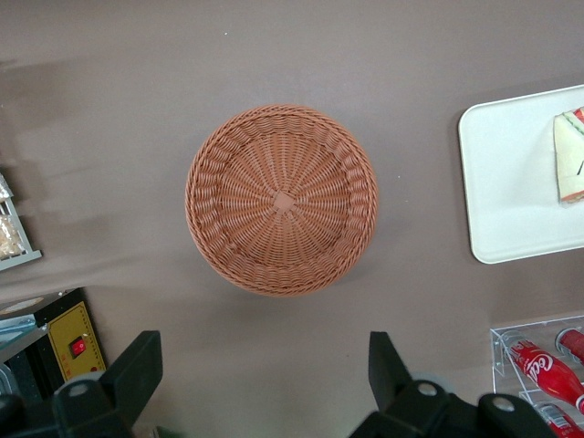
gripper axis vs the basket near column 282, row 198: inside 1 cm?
No
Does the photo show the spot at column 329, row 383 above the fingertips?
No
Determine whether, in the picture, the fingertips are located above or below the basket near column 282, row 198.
Below
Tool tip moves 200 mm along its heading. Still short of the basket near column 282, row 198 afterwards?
Yes
